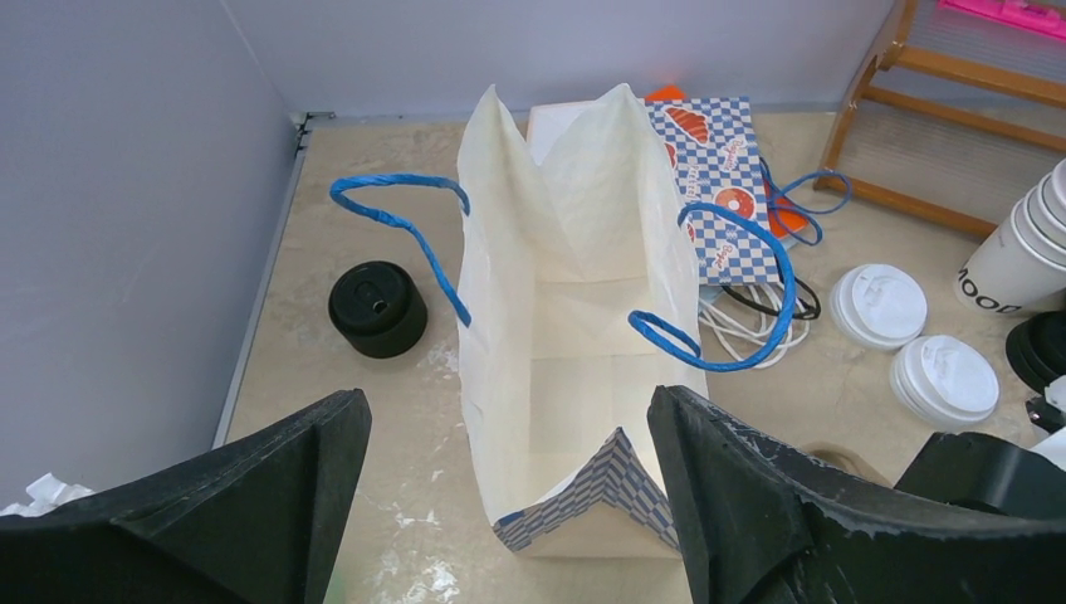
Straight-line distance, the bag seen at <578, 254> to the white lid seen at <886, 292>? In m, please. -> ~0.327 meters
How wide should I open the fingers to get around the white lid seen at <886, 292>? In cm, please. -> ~7.7 centimeters
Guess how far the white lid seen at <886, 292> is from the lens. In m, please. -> ~0.545 meters
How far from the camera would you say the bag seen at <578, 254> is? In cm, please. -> ~47.7 centimeters
